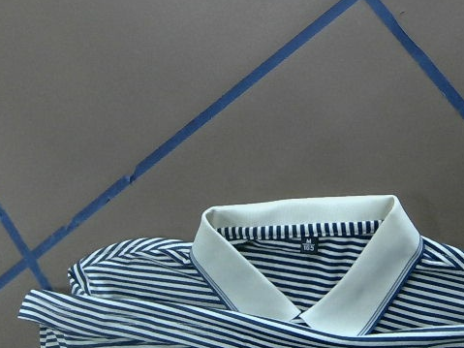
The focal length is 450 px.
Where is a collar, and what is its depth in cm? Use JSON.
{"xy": [349, 309], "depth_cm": 34.8}
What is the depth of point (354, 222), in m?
0.353
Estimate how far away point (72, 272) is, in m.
0.394
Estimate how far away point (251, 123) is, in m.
0.394
